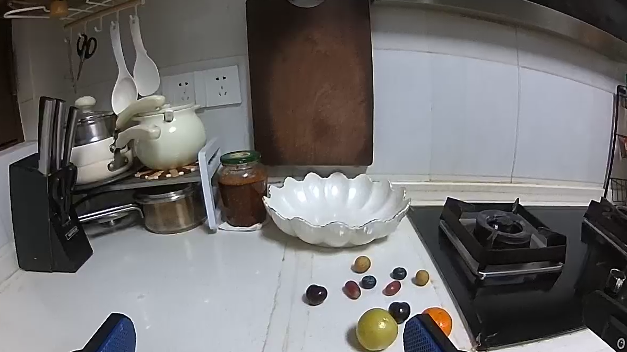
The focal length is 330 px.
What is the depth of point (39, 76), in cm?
60.3
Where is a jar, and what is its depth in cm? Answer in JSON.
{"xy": [241, 177], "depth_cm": 63.3}
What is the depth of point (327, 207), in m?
0.716
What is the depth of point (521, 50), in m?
0.544
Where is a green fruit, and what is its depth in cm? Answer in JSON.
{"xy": [377, 327], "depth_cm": 33.0}
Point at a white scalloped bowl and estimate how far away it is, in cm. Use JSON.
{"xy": [336, 210], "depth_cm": 70.0}
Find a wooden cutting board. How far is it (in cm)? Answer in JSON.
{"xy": [309, 57], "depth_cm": 63.1}
